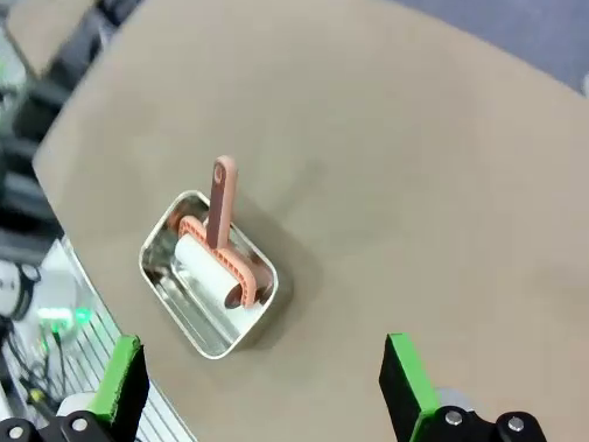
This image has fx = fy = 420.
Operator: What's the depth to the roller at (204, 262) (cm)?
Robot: The estimated depth of the roller at (204, 262) from the camera is 47.2 cm.
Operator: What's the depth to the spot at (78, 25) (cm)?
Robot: The estimated depth of the spot at (78, 25) from the camera is 138.1 cm.
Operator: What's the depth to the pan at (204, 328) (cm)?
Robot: The estimated depth of the pan at (204, 328) from the camera is 48.0 cm.
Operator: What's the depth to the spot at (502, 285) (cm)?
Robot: The estimated depth of the spot at (502, 285) from the camera is 37.2 cm.
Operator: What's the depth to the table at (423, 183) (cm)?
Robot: The estimated depth of the table at (423, 183) from the camera is 43.3 cm.
